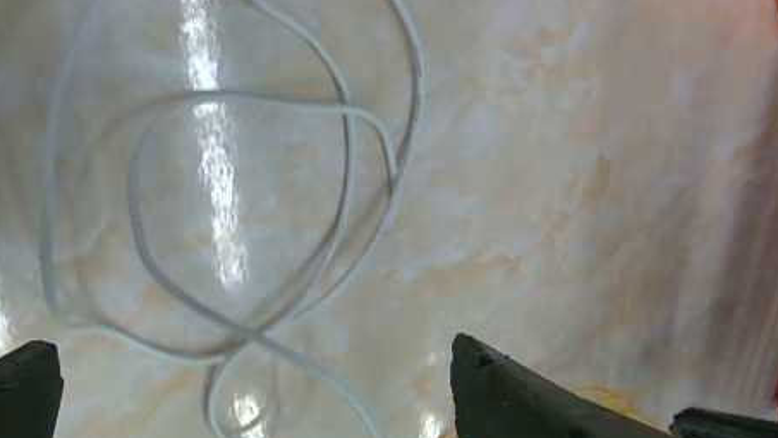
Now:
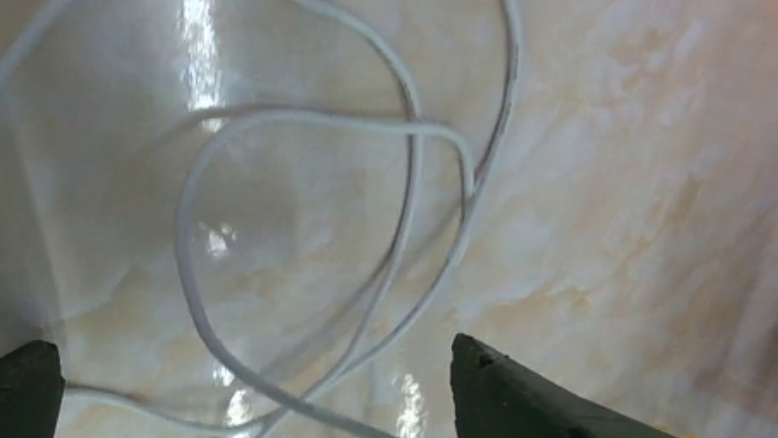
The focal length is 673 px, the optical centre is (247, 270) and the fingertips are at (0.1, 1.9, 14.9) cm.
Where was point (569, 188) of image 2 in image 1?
[486, 165]
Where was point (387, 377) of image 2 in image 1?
[337, 329]
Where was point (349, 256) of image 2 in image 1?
[294, 219]
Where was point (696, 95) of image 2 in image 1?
[594, 84]
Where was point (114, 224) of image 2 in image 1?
[93, 185]
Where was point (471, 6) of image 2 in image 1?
[375, 12]
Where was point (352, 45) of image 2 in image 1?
[283, 41]
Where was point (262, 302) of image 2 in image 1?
[221, 256]
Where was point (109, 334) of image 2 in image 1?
[94, 276]
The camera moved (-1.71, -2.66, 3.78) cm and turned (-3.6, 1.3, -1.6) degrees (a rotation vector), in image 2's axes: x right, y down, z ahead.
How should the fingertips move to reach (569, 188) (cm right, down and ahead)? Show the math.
Match in image 1: (486, 165)
Lens distortion: small
With the camera's turn undone = (486, 165) rotated by (3.6, -1.3, 1.6) degrees = (475, 129)
Disparity in x = 475 − 569 = -94 px
Pixels from centre = 475 − 247 = 228 px
Depth = (focal length × move right − pixels from centre × move ahead) ÷ disparity = (673 × (-1.71) − 228 × 3.78) ÷ (-94) = (-1150.83 − 861.84) ÷ (-94) = -2012.67 ÷ (-94) = 21.4 cm
Right of the camera = (x − centre x) × depth ÷ focal length = (569 − 247) × 21.4 ÷ 673 = 10.2 cm
Down from the camera = (y − centre y) × depth ÷ focal length = (188 − 270) × 21.4 ÷ 673 = -2.6 cm
From the fingertips = (right, down, depth) − fingertips = (10.2, -2.6, 21.4) − (0.1, 1.9, 14.9) = (10.1, -4.5, 6.5) cm
Would the fingertips close on that exact spot? no
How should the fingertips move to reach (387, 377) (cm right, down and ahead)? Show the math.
Match in image 1: (337, 329)
Lens distortion: small
With the camera's turn undone = (337, 329) rotated by (3.6, -1.3, 1.6) degrees = (320, 289)
Disparity in y = 289 − 377 = -88 px
Pixels from centre = 289 − 270 = 19 px
Depth = (focal length × move down − pixels from centre × move ahead) ÷ disparity = (673 × (-2.66) − 19 × 3.78) ÷ (-88) = (-1790.18 − 71.82) ÷ (-88) = -1862 ÷ (-88) = 21.2 cm
Right of the camera = (x − centre x) × depth ÷ focal length = (387 − 247) × 21.2 ÷ 673 = 4.4 cm
Down from the camera = (y − centre y) × depth ÷ focal length = (377 − 270) × 21.2 ÷ 673 = 3.4 cm
From the fingertips = (right, down, depth) − fingertips = (4.4, 3.4, 21.2) − (0.1, 1.9, 14.9) = (4.3, 1.5, 6.3) cm
Would the fingertips close on that exact spot? no
